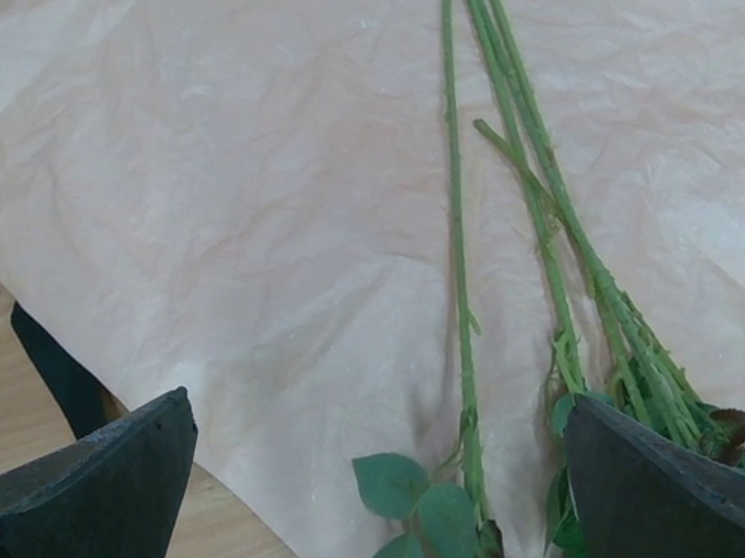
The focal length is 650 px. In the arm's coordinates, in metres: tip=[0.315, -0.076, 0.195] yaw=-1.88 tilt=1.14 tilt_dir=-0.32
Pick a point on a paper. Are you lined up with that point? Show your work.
Paper: pixel (160, 130)
Going straight down, the gripper lands at: (372, 454)
Gap right in the picture ≈ -0.117 m
Gap up in the picture ≈ 0.168 m
Picture right, in the arm's axes = (cos(yaw), sin(yaw)) = (cos(-1.88), sin(-1.88)) = (-0.304, -0.953)
Picture up, in the arm's axes = (-sin(yaw), cos(yaw)) = (0.953, -0.304)
Move = gap right * picture right + gap up * picture up = -0.117 * (-0.304, -0.953) + 0.168 * (0.953, -0.304) = (0.196, 0.060) m
Goal = tip + move = (0.315, -0.076) + (0.196, 0.060) = (0.511, -0.016) m
Distance to move = sqrt(0.196^2 + 0.060^2) = 0.205 m
Lined up (within 0.02 m)? 0.205 >= 0.02, so no
